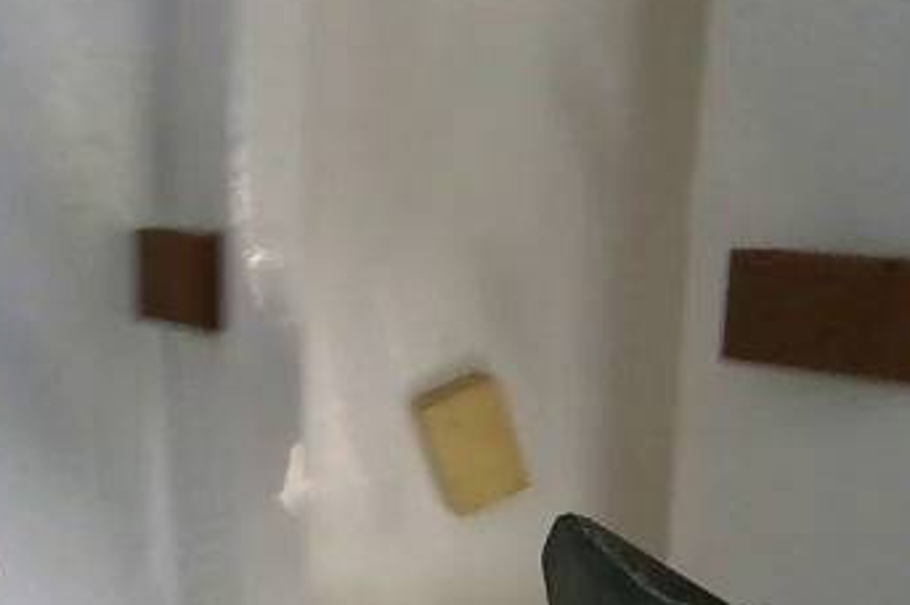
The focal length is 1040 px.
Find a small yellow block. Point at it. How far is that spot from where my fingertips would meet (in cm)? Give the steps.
Where the fingertips would meet: pixel (261, 537), depth ≈ 14.9 cm
Small yellow block: pixel (478, 470), depth ≈ 28.5 cm
Ahead = object depth − fingertip depth = 28.5 − 14.9 = 13.6 cm
Right of the fingertips ≈ 5.4 cm
Down from the fingertips ≈ -0.3 cm
Straight-line distance = √(ahead² + right² + down²) = √(13.6² + 5.4² + (-0.3)²) = 14.6 cm
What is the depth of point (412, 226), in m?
0.281
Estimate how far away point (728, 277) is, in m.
0.201
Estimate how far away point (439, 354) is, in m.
0.291
